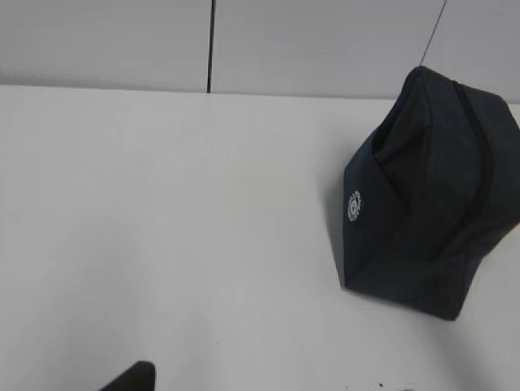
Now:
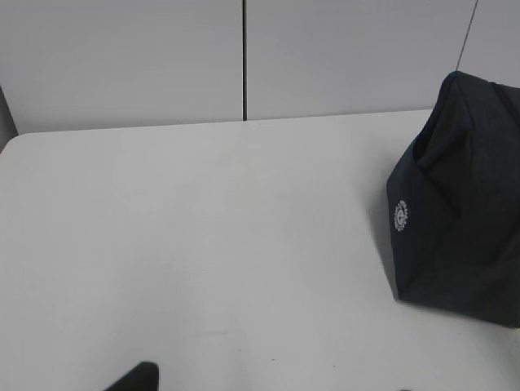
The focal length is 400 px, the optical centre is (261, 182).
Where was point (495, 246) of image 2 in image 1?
[441, 246]
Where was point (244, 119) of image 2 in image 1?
[208, 92]
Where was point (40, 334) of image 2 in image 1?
out of view
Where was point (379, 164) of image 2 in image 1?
[339, 152]
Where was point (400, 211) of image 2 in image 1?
[354, 201]
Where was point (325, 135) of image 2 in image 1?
[290, 117]
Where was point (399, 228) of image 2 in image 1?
[352, 218]
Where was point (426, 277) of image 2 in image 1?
[373, 269]
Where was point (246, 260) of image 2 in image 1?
[199, 241]
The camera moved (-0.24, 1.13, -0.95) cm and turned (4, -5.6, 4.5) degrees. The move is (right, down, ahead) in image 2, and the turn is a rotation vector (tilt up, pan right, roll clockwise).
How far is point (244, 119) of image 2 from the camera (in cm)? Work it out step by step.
Same point in image 1: (208, 92)
Lens distortion: small
With the camera's turn undone = (208, 92) rotated by (-4, 5.6, -4.5) degrees = (242, 124)
Shift in y = 124 - 119 = 5 px, too small to triangulate
Depth by eye: about 71.4 cm
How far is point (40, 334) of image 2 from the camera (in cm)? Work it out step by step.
Same point in image 1: out of view, so can't triangulate
Depth by eye: about 39.5 cm
